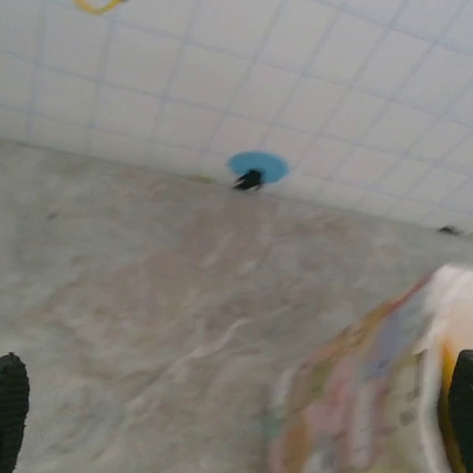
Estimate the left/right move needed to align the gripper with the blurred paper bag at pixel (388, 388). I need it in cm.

Right 8.9 centimeters

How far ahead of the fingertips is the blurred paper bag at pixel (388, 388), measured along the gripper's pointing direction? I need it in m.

Approx. 0.124 meters

